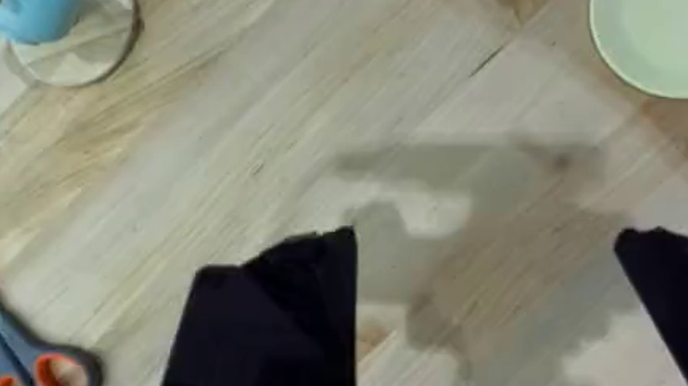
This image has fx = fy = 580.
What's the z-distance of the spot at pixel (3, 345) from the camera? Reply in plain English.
Close to 16.8 inches.
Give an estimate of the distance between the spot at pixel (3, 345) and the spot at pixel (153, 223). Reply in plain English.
Straight line: 5.6 inches.
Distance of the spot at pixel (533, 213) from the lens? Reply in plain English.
It's 14.9 inches away.
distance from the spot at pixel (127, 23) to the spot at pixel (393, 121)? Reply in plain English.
They're about 8.2 inches apart.
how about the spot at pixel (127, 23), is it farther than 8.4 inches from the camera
Yes
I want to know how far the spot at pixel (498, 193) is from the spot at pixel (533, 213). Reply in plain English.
Estimated: 1.0 inches.
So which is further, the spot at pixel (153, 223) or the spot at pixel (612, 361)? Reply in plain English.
The spot at pixel (153, 223) is the farther one.
